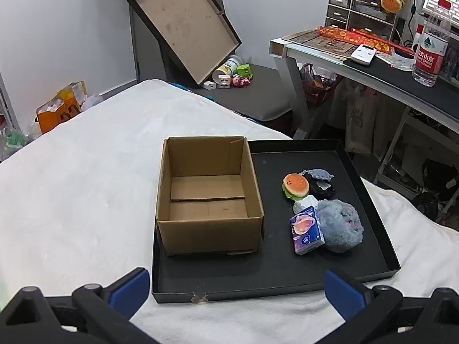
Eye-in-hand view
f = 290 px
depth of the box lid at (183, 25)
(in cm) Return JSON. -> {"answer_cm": 87.4}
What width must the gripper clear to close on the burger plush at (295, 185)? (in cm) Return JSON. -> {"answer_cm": 5.3}
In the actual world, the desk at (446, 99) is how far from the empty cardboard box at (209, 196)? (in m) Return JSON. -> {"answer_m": 0.565}
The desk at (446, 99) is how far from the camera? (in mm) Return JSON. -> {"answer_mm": 477}
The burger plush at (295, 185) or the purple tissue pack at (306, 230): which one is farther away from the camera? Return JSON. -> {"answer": "burger plush"}
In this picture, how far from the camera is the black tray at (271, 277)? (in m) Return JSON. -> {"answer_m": 0.440}
